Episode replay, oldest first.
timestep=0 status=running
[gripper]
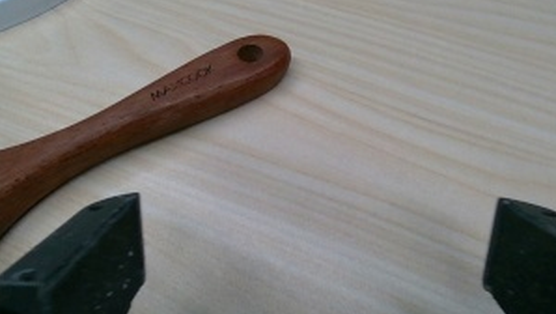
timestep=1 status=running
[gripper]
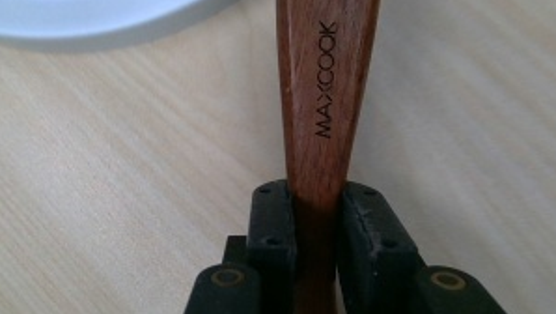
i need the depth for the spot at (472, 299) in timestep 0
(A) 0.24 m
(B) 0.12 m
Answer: B
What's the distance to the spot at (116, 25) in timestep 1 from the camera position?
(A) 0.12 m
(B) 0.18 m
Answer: A
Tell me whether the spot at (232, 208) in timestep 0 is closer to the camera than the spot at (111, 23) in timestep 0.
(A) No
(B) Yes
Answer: B
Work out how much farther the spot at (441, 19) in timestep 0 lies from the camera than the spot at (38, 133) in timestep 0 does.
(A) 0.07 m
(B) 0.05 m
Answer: B
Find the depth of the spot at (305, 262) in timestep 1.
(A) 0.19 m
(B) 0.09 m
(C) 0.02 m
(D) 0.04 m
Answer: B
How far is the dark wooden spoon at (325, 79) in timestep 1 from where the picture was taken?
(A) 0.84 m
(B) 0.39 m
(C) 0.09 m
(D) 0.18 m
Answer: C
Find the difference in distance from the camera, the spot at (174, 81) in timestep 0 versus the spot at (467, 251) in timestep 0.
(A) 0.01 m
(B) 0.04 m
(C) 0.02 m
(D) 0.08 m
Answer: C
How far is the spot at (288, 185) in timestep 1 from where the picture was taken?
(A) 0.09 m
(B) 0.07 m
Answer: A
